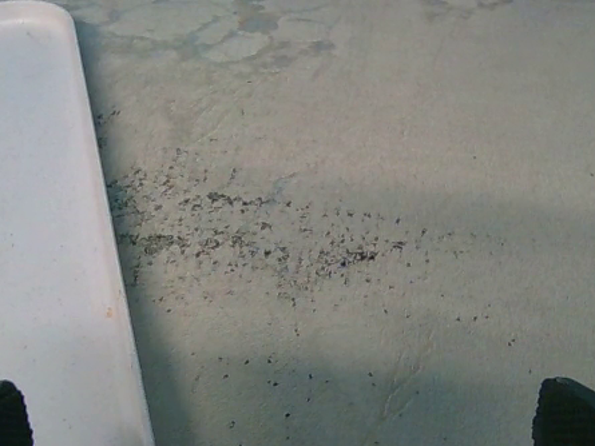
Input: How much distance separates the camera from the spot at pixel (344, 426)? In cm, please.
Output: It's roughly 17.0 cm from the lens.
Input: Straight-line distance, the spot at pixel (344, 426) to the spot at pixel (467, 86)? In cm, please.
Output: It comes to 21.1 cm.
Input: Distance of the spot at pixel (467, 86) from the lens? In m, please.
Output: Approximately 0.301 m.
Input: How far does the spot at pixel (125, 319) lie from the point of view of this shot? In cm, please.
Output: It's 17.6 cm away.
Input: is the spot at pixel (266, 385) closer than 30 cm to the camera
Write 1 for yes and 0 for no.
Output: 1
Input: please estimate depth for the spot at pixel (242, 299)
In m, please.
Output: Approximately 0.198 m.
